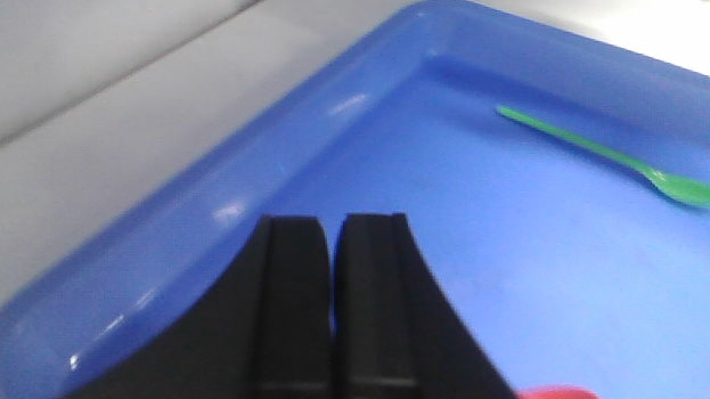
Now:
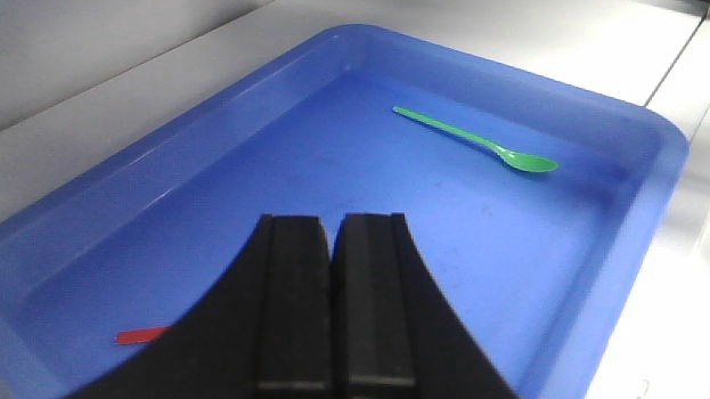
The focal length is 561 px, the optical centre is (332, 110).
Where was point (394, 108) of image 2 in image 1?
[499, 110]
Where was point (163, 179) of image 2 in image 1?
[223, 211]
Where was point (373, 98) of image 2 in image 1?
[467, 94]
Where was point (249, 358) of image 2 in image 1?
on the gripper
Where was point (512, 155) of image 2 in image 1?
[662, 178]
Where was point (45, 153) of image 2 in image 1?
[77, 166]
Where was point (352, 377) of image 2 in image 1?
on the gripper
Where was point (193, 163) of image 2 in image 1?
[257, 188]
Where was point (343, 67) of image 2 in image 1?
[426, 53]
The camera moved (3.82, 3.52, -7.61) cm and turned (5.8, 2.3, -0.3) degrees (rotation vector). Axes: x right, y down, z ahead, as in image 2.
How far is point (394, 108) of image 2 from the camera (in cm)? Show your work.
Match in image 1: (499, 110)
Lens distortion: small
Corrected for the turn = (499, 110) rotated by (-5.8, -2.3, 0.3) degrees = (475, 167)
Shift in x = 475 - 394 = 81 px
Pixels from centre = 475 - 332 = 143 px
Depth = (focal length · move right - pixels from centre · move ahead) / shift = (561 · 3.82 - 143 · (-7.61)) / 81 = (2143.02 - (-1088.23)) / 81 = 3231.25 / 81 = 39.9 cm
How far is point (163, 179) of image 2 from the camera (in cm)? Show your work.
Match in image 1: (223, 211)
Lens distortion: small
Corrected for the turn = (223, 211) rotated by (-5.8, -2.3, 0.3) degrees = (196, 271)
Shift in y = 271 - 179 = 92 px
Pixels from centre = 271 - 110 = 161 px
Depth = (focal length · move down - pixels from centre · move ahead) / shift = (561 · 3.52 - 161 · (-7.61)) / 92 = (1974.72 - (-1225.21)) / 92 = 3199.93 / 92 = 34.8 cm
